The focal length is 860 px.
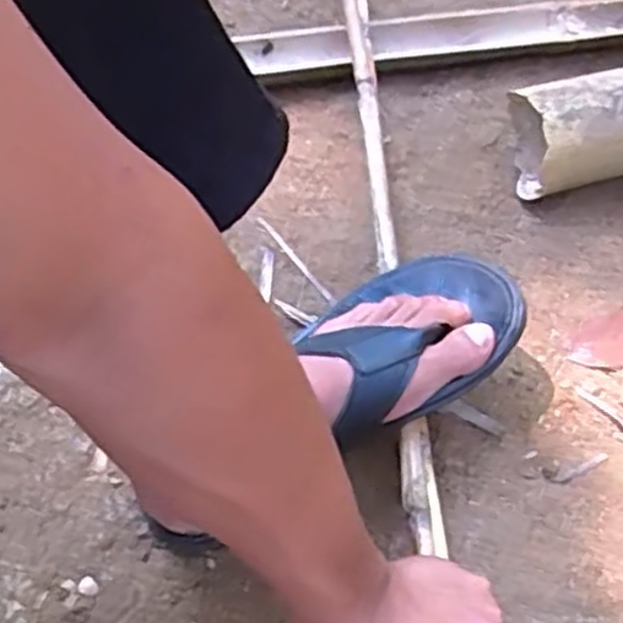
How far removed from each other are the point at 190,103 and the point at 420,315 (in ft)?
0.81

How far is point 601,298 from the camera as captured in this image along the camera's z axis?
0.67 m

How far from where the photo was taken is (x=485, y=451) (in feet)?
1.97

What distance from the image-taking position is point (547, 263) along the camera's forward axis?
0.70m

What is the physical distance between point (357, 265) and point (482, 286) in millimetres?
162

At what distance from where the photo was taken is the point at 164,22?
33.2cm

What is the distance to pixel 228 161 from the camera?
37.3 centimetres

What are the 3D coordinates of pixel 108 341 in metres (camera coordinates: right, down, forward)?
(-0.062, 0.010, 0.284)

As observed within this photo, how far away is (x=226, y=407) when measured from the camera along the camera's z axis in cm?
31.3

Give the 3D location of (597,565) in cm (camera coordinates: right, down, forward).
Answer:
(19.2, 17.1, 54.7)

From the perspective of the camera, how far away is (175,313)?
28.7 centimetres

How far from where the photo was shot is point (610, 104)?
0.69 meters

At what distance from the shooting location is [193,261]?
28.5 cm

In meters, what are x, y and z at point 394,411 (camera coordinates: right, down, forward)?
(0.054, 0.064, 0.540)
